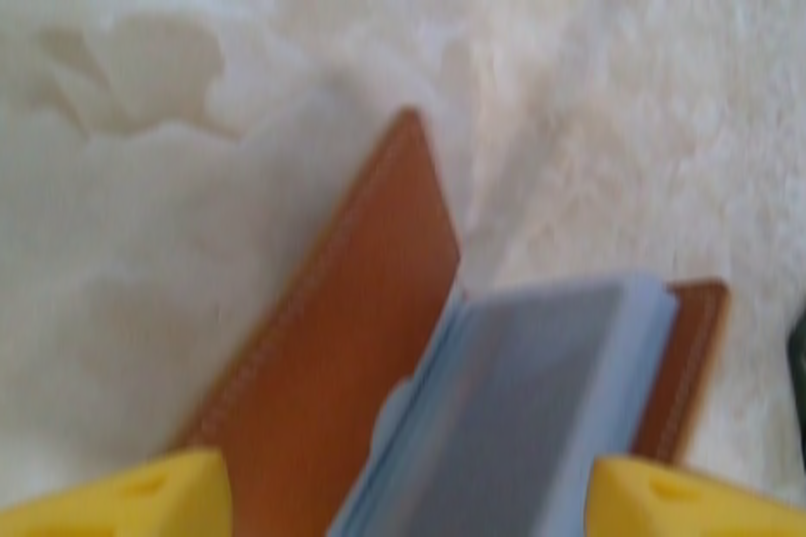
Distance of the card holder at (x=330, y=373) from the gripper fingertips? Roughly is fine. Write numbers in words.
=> Five centimetres.
